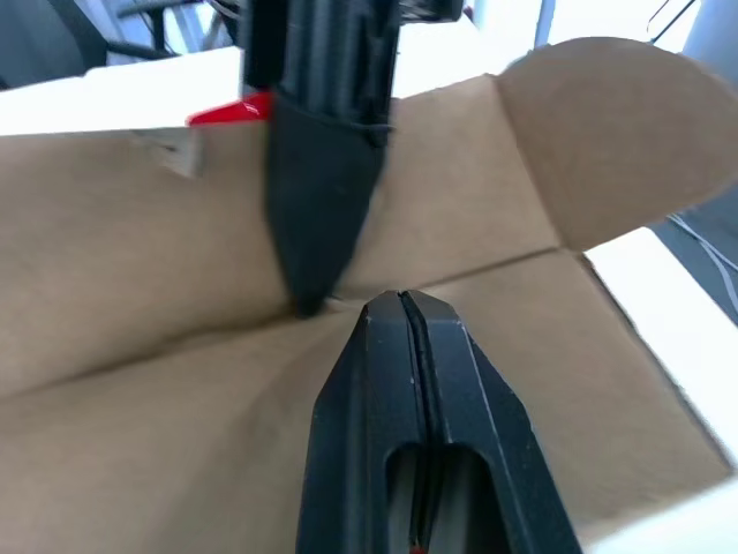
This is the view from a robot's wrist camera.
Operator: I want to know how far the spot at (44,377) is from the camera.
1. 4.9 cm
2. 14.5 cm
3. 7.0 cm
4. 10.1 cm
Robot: 4.
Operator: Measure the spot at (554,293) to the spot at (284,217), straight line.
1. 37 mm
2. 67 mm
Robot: 2.
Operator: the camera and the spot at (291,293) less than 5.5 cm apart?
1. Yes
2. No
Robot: 2.
